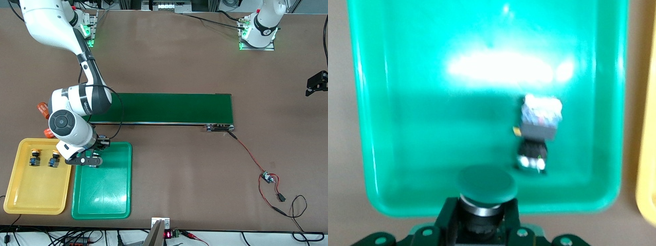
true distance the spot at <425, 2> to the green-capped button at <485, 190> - 19.9 centimeters.
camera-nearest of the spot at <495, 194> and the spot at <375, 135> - The spot at <495, 194>.
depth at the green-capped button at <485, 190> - 14.7 centimeters.
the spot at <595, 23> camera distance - 24.9 centimeters.
